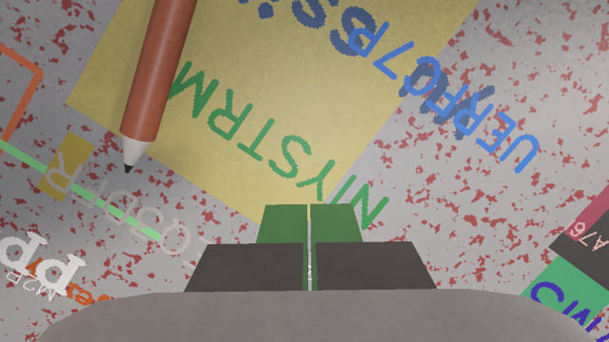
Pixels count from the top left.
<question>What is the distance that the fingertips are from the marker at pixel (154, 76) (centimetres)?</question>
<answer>10.9</answer>
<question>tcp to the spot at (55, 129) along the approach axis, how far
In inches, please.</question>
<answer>3.6</answer>
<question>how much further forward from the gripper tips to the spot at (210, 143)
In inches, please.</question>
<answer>3.7</answer>
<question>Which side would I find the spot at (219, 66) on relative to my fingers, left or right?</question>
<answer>left</answer>
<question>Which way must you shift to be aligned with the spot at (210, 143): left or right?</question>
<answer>left</answer>
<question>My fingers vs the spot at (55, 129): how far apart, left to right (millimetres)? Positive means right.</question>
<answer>-125</answer>
